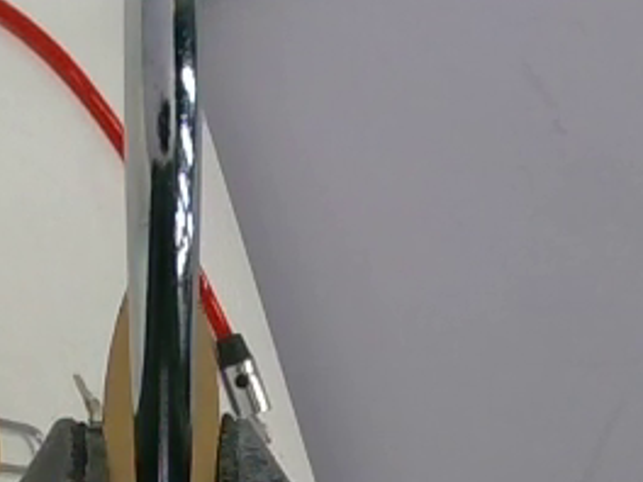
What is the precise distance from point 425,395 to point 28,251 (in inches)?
18.04

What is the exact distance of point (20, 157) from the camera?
20.29 inches

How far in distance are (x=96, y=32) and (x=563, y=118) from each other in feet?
1.325

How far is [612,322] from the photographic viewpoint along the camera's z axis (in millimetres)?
822

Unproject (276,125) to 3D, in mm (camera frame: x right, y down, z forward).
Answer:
(-46, -109, 928)

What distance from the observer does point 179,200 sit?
3.89 inches

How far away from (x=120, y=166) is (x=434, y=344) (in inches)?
13.46

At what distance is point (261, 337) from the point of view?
2.697 ft

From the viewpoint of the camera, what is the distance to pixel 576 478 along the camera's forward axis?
807mm

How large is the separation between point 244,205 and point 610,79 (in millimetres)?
334

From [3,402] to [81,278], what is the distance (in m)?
0.130

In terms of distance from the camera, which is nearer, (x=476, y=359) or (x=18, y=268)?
(x=18, y=268)

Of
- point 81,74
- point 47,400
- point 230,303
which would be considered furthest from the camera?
point 230,303

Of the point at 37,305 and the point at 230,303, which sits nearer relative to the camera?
the point at 37,305

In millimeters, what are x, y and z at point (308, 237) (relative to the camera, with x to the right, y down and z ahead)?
(-15, -3, 900)

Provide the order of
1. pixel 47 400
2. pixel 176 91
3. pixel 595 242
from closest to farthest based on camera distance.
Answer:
1. pixel 176 91
2. pixel 47 400
3. pixel 595 242

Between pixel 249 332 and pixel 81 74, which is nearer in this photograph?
pixel 81 74

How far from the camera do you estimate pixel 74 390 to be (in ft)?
1.563

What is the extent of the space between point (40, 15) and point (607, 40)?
0.488 meters

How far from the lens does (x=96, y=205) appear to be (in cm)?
58.9

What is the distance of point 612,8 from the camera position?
0.868 metres

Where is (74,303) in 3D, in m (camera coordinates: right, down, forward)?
(-0.136, 0.034, 0.512)

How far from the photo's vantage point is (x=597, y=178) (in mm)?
845
